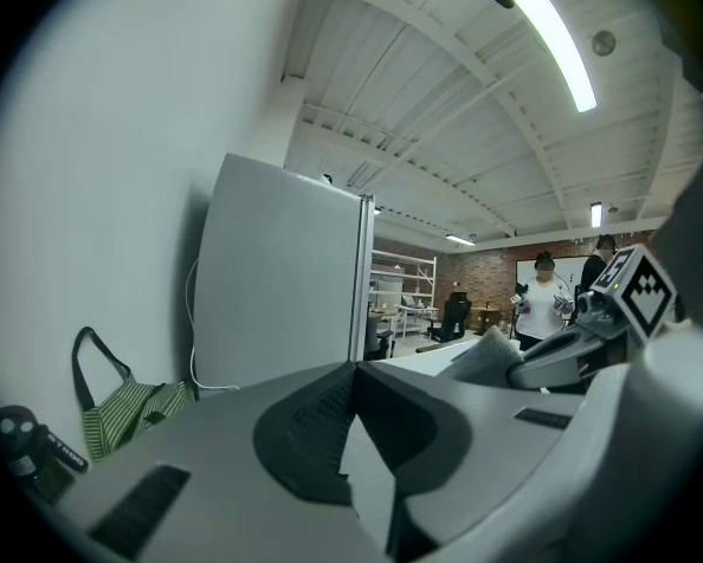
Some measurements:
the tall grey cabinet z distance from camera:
51.7 centimeters
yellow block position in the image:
no yellow block visible
